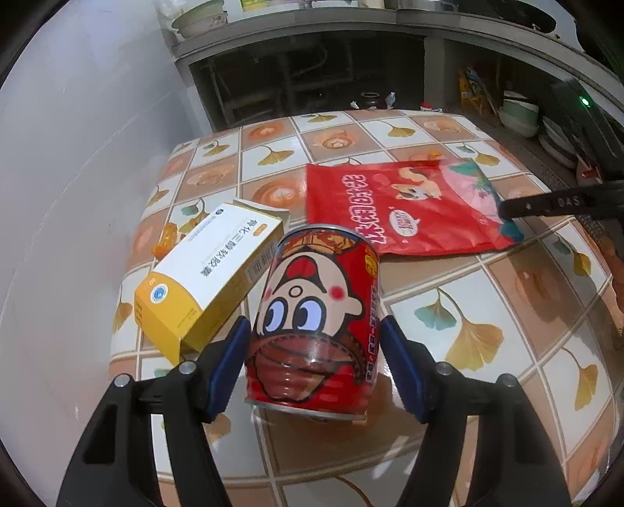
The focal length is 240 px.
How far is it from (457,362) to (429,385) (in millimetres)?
85

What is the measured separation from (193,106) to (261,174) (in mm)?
797

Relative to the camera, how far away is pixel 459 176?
0.218m

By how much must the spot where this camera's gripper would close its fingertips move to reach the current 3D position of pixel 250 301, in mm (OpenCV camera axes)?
(-46, -6, 45)

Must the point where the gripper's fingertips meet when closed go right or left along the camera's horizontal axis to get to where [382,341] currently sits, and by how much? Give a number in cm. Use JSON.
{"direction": "right", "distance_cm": 3.4}

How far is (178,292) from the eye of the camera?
146mm

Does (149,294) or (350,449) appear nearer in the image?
(350,449)

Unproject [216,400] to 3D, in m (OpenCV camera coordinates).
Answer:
(-0.033, 0.047, 0.067)

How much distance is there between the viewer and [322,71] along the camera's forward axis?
0.951 m

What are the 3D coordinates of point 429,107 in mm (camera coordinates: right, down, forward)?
(479, -632, 740)

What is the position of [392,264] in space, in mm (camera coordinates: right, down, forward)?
(62, 1, 179)

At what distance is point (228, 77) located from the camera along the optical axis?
3.174ft

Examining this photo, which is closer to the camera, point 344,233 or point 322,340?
point 322,340

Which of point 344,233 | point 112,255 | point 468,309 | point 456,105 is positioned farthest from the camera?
point 456,105

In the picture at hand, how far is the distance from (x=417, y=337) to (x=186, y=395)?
137 mm

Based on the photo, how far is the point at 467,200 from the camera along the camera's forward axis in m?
0.200

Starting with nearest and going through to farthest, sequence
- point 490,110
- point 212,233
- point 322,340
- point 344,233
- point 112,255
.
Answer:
point 322,340
point 344,233
point 212,233
point 112,255
point 490,110

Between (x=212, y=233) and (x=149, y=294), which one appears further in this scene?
(x=212, y=233)

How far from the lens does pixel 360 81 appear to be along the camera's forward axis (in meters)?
1.016

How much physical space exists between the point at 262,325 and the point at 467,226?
19.0 cm

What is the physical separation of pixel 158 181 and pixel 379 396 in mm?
435

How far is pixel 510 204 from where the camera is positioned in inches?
6.47

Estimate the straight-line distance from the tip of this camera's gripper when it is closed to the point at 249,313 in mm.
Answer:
60

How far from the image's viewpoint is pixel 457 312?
0.147 meters

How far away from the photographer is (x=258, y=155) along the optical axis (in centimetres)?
31.6

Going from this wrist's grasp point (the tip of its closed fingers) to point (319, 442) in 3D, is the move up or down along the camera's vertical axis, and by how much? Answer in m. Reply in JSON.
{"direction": "down", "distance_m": 0.069}

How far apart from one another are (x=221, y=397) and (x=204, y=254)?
0.118m
